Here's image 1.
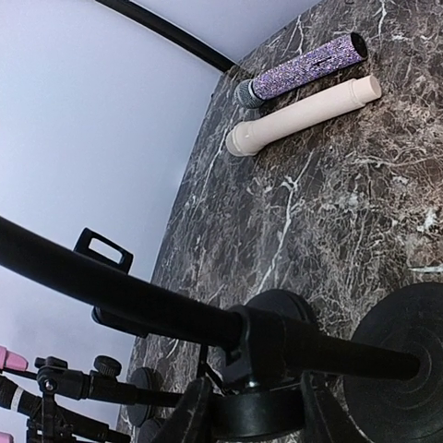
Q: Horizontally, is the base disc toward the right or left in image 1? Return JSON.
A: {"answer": "right"}
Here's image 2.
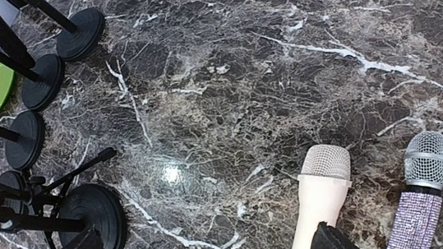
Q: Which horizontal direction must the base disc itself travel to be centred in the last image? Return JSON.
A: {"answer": "right"}
